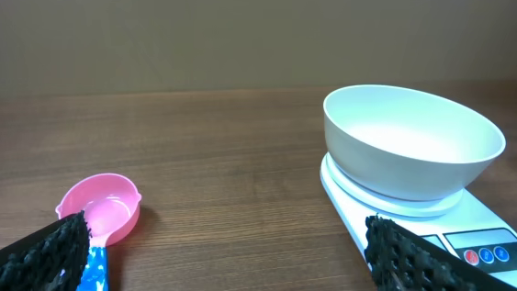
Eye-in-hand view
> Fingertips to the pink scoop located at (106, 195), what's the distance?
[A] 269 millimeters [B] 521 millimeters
[A] 269 millimeters
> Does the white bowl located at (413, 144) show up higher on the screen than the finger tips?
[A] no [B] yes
[B] yes
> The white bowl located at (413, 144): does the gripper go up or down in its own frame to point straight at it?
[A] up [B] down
[B] down
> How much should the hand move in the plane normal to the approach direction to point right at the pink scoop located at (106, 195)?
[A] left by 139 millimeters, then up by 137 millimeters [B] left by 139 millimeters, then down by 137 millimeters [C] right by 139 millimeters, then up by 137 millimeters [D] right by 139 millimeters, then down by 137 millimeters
[B] left by 139 millimeters, then down by 137 millimeters
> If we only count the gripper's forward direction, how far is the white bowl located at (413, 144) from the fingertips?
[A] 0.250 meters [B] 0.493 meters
[A] 0.250 meters
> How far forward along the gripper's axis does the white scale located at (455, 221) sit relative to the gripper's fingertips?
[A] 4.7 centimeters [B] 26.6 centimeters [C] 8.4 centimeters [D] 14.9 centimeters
[D] 14.9 centimeters
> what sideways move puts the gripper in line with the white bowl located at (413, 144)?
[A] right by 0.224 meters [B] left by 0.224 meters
[A] right by 0.224 meters
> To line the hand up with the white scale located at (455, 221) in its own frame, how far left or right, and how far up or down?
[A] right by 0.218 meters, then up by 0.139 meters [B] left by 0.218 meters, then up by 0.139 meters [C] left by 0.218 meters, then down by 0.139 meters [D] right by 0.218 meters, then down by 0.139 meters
[D] right by 0.218 meters, then down by 0.139 meters
